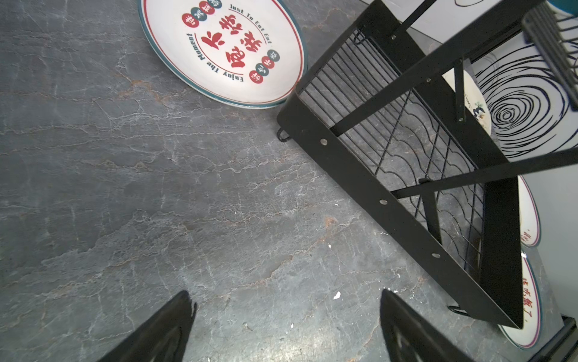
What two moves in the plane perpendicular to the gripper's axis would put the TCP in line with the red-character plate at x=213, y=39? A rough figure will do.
Left: 0.09 metres, up: 0.12 metres.
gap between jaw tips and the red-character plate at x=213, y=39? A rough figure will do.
0.28 metres.
